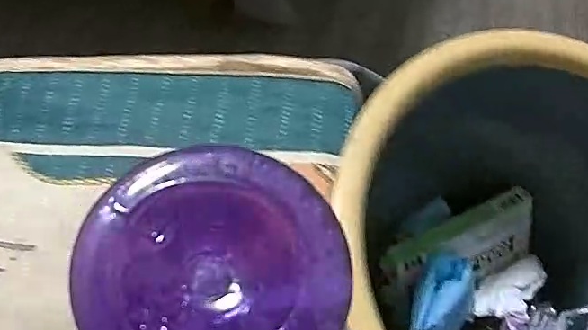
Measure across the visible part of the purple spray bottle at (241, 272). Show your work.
Real span ≈ 4.2 cm
Edges: (76, 328), (343, 239)
Apparent span = √((343 − 76)² + (328 − 239)²) = 281 px
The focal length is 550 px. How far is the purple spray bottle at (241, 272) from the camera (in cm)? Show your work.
Distance from the camera = focal length × real span / apparent span = 550 × 4.2 / 281 = 8.2 cm
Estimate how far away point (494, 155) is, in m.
0.371
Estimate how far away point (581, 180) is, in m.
0.343
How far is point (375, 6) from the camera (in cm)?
66.6
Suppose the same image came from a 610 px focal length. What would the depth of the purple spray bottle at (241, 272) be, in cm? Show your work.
Distance from the camera = focal length × real span / apparent span = 610 × 4.2 / 281 = 9.1 cm
